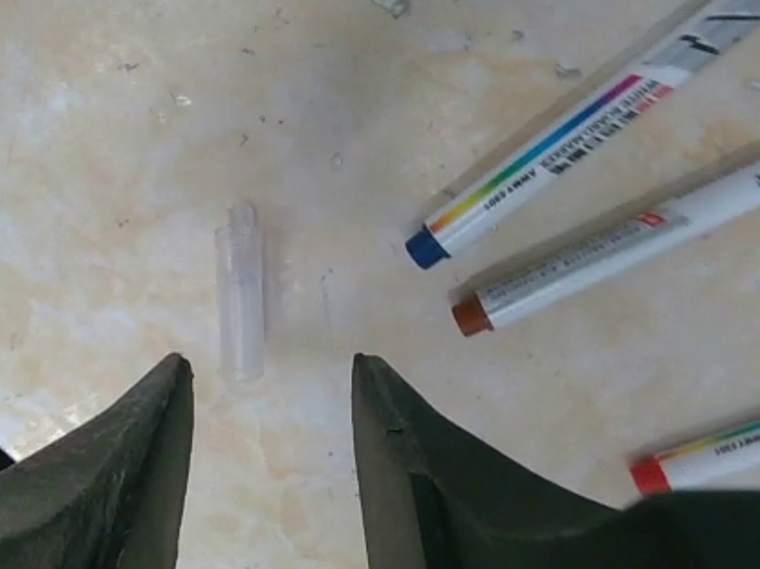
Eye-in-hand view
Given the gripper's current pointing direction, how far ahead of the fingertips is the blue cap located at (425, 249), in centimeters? 3.3 cm or so.
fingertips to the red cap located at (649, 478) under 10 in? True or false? true
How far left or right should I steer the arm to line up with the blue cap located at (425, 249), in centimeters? 3.5 cm to the right, approximately.
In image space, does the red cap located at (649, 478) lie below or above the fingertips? The red cap located at (649, 478) appears below the fingertips in the 2D image.
